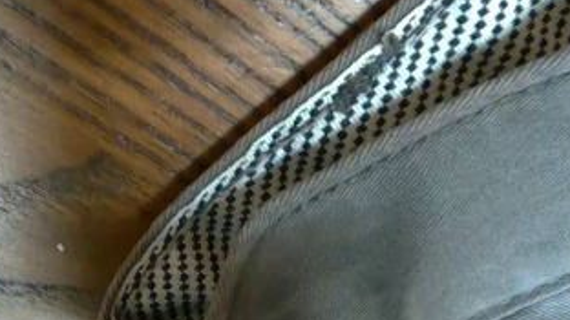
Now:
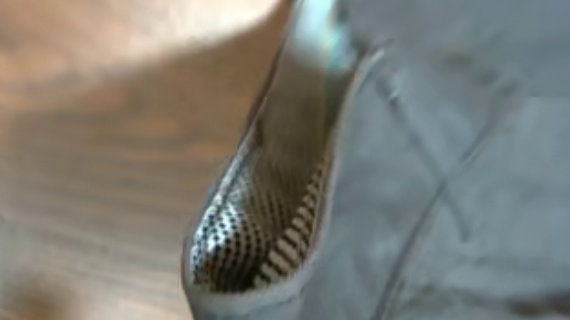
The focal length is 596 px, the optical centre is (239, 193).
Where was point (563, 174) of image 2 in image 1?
out of view
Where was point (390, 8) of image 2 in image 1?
out of view
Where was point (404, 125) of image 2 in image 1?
out of view
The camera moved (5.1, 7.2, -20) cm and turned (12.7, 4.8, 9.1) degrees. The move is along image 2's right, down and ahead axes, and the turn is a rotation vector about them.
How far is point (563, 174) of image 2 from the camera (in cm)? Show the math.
In image 1: out of view, so can't triangulate
Depth by eye ≈ 32.4 cm
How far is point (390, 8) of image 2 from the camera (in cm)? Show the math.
In image 1: out of view, so can't triangulate
Depth by eye ≈ 30.2 cm
